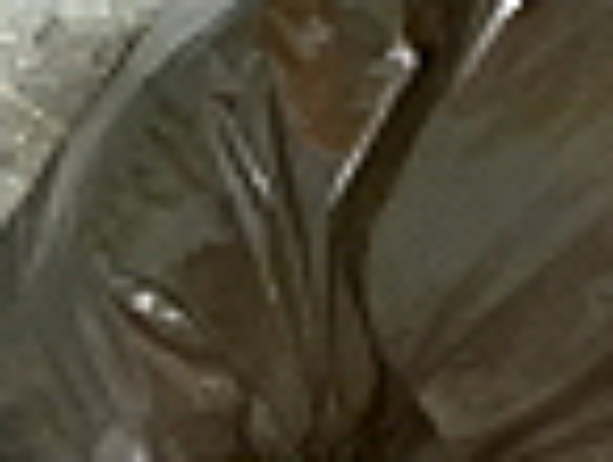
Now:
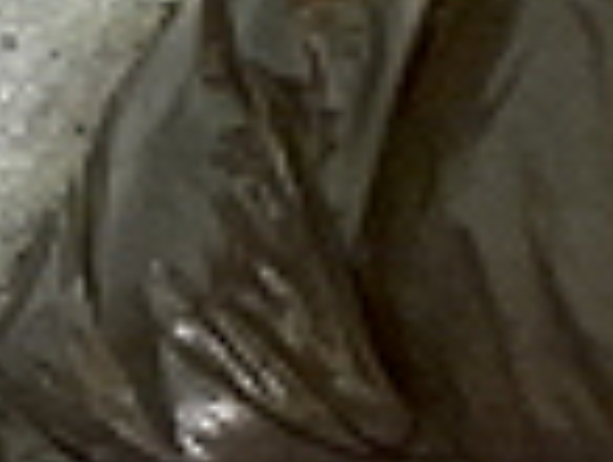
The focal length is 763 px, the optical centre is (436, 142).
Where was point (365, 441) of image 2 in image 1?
out of view
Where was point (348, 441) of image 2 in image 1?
out of view
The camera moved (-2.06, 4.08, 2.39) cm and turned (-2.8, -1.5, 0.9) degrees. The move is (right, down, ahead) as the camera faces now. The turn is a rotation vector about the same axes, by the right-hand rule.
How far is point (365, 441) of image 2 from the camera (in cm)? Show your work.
Same point in image 1: out of view, so can't triangulate
Estimated depth ≈ 14.3 cm
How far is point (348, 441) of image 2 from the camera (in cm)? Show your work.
Same point in image 1: out of view, so can't triangulate
Estimated depth ≈ 14.4 cm
